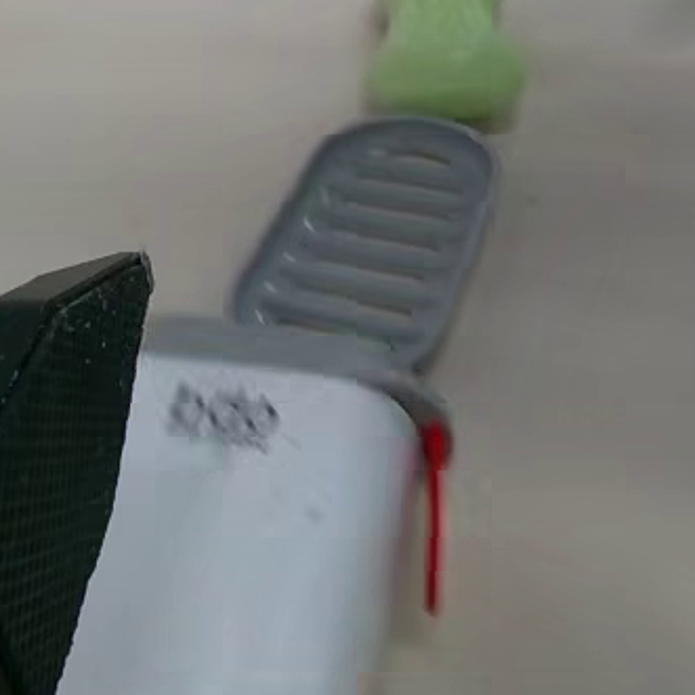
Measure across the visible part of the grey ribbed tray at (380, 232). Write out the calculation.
True span ≈ 5.6 cm
Edges: (284, 202), (474, 262)
Span in the image = √((474 - 284)² + (262 - 202)²) = 199 px
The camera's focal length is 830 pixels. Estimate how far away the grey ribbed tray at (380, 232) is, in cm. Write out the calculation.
Depth = focal length · true span / span in the image = 830 · 5.6 / 199 = 23.4 cm
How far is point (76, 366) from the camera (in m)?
0.08
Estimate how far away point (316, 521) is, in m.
0.14
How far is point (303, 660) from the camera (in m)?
0.13
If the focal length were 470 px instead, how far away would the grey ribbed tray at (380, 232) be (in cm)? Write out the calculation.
Depth = focal length · true span / span in the image = 470 · 5.6 / 199 = 13.2 cm
